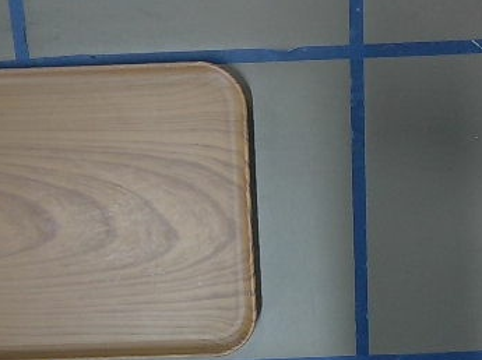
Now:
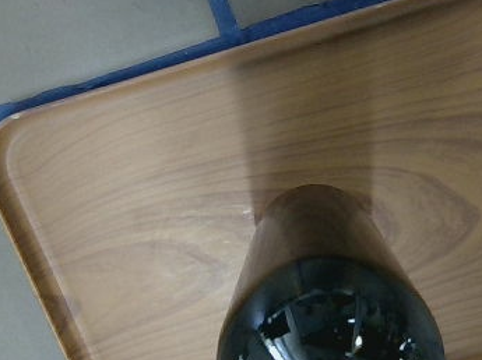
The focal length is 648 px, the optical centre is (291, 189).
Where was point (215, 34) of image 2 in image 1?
[12, 57]
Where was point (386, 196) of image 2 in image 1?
[111, 205]
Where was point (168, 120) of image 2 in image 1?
out of view
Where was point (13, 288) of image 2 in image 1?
out of view
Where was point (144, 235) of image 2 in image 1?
out of view
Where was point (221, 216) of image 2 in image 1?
out of view
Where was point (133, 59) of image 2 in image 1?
out of view
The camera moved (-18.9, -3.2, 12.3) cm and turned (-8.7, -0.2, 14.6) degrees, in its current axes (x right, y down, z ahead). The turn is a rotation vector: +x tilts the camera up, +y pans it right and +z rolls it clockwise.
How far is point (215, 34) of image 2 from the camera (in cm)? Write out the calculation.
Match in image 1: (12, 57)
Lens distortion: small
Without the rotation = (12, 57) rotated by (8.7, 0.2, -14.6) degrees = (-33, 30)
Disparity in x = -33 - 215 = -248 px
Pixels from centre = -33 - 291 = -324 px
Depth = (focal length * move right - pixels from centre * move ahead) / disparity = (648 * (-18.9) - (-324) * 12.3) / (-248) = (-12247.2 - (-3985.2)) / (-248) = -8262 / (-248) = 33.3 cm
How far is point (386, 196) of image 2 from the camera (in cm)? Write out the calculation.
Match in image 1: (111, 205)
Lens distortion: small
Without the rotation = (111, 205) rotated by (8.7, 0.2, -14.6) degrees = (110, 152)
Disparity in x = 110 - 386 = -276 px
Pixels from centre = 110 - 291 = -181 px
Depth = (focal length * move right - pixels from centre * move ahead) / disparity = (648 * (-18.9) - (-181) * 12.3) / (-276) = (-12247.2 - (-2226.3)) / (-276) = -10020.9 / (-276) = 36.3 cm
